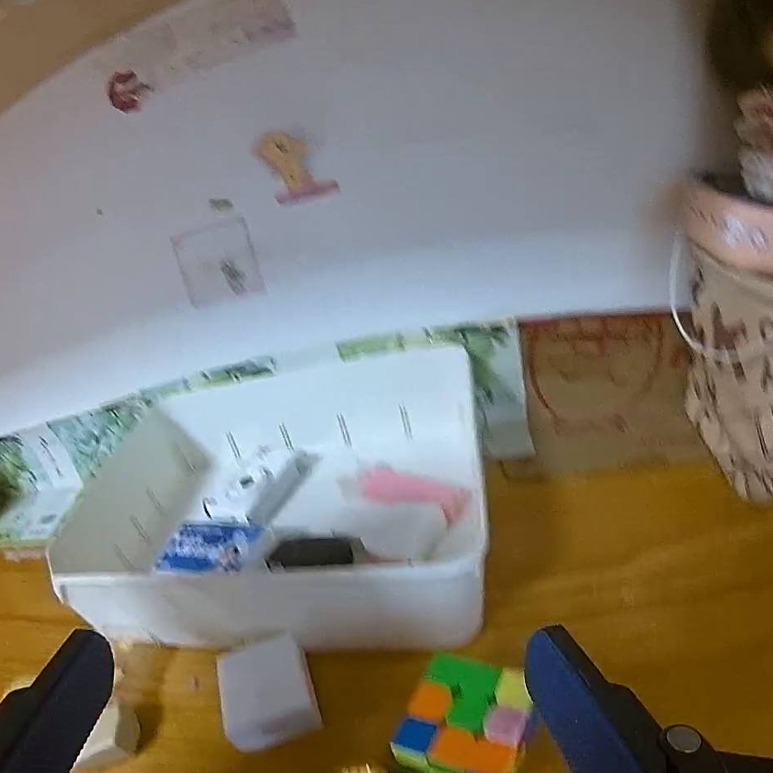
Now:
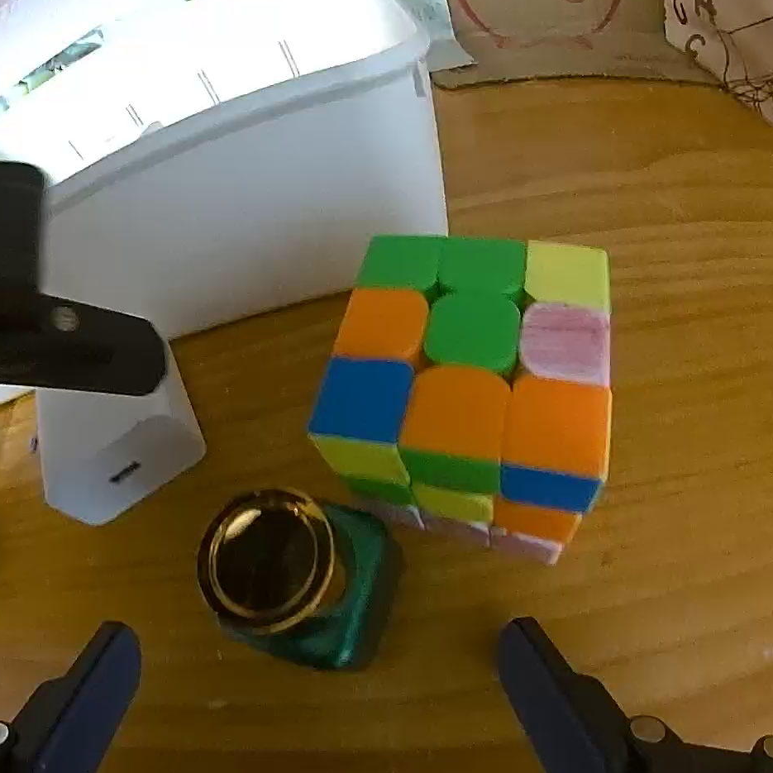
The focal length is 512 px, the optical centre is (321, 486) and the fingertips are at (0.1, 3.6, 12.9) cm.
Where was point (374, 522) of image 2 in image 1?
out of view
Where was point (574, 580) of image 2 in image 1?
out of view
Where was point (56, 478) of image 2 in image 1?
[230, 722]
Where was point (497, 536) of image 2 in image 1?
out of view
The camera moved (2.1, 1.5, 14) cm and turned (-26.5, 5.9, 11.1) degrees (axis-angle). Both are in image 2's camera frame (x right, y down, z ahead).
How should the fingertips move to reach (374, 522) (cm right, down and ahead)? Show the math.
Match in image 1: out of view, so can't triangulate
Estimated depth ≈ 11.4 cm
Right of the camera = (x - centre x) * depth / focal length = (374 - 321) * 11.4 / 512 = 1.2 cm
Down from the camera = (y - centre y) * depth / focal length = (522 - 486) * 11.4 / 512 = 0.8 cm
Offset = (right, down, depth) - fingertips = (1.2, 0.8, 11.4) - (0.1, 3.6, 12.9) = (1.1, -2.8, -1.5) cm
Would closing now pinch that exact spot? no
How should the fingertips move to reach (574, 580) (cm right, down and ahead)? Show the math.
Match in image 1: out of view, so can't triangulate
Estimated depth ≈ 11.7 cm
Right of the camera ≈ 6.4 cm
Down from the camera ≈ 2.4 cm
Offset = (right, down, depth) - fingertips = (6.4, 2.4, 11.7) - (0.1, 3.6, 12.9) = (6.3, -1.2, -1.2) cm
Would closing now pinch that exact spot? no
